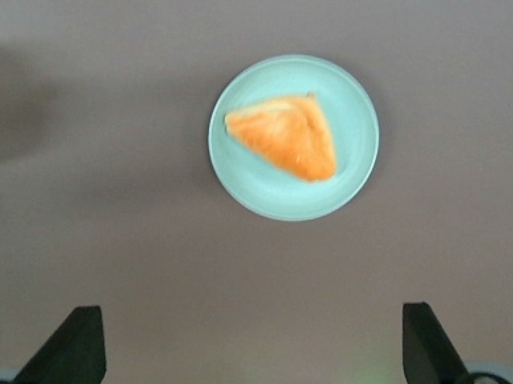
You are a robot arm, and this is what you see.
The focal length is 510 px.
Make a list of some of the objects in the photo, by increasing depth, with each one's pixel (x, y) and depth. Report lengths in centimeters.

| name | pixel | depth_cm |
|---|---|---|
| toasted bread slice | [293, 133] | 57.1 |
| light green plate | [261, 188] | 62.1 |

